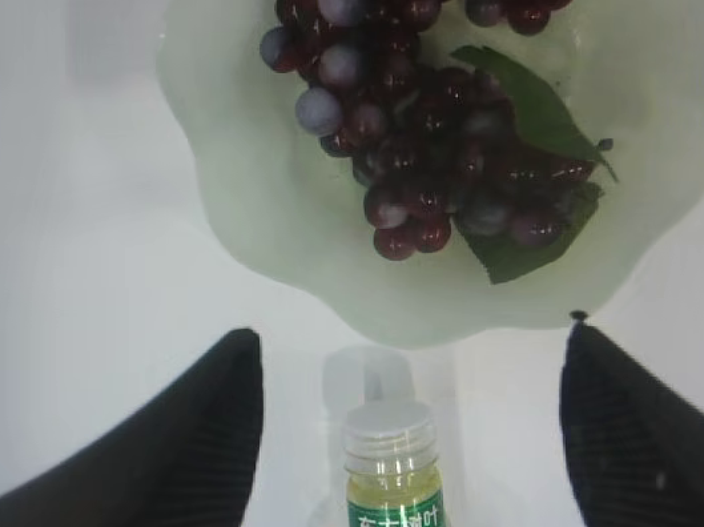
I can touch the bottle with my fingertips by moving zero centimetres to the left, thirteen centimetres down and ten centimetres forward.
The grape at x=318, y=109 is positioned to the gripper's left.
To bring the jaws onto the grape at x=318, y=109 vertically in the wrist view, the gripper should travel two centimetres up.
Along where the gripper points, the separation between its tips and the grape at x=318, y=109 is fourteen centimetres.
